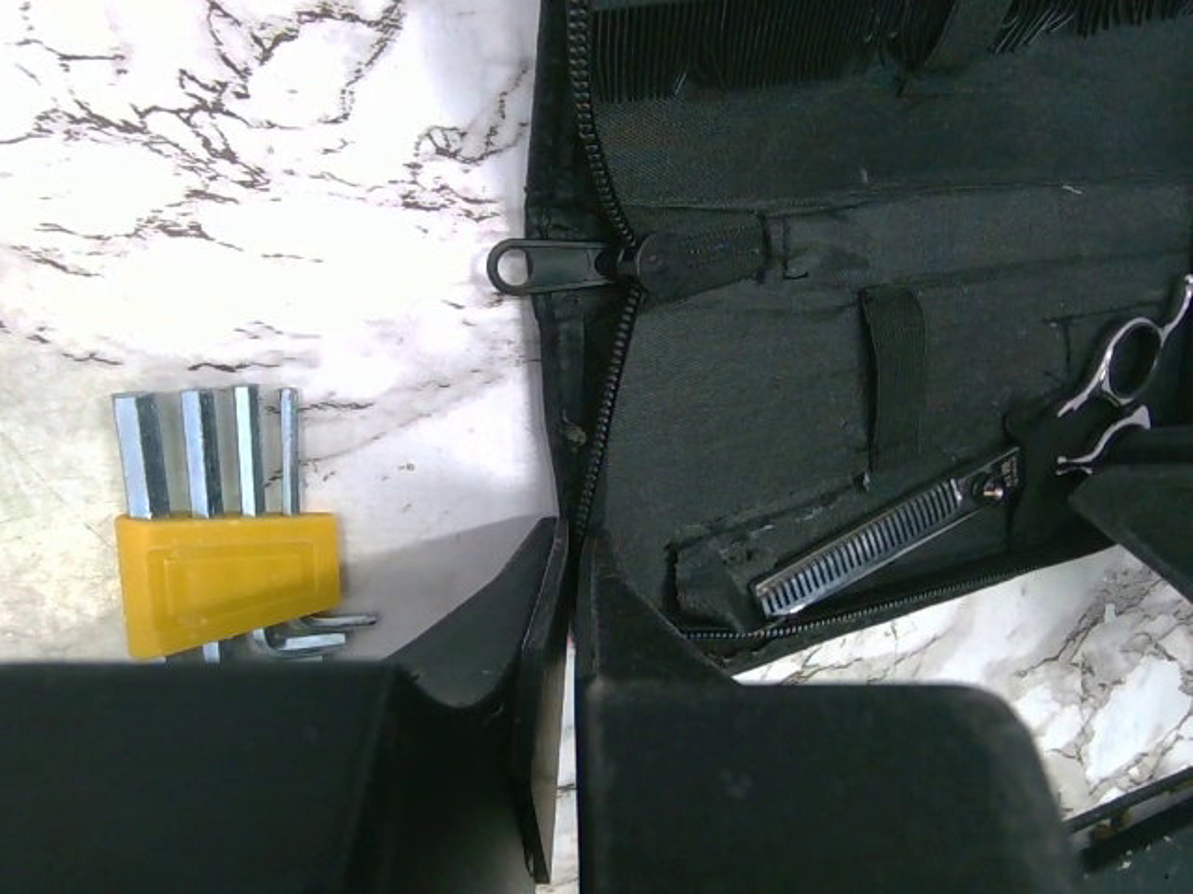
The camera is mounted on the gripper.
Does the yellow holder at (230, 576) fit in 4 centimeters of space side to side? Yes
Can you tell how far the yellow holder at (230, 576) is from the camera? About 12.1 centimeters.
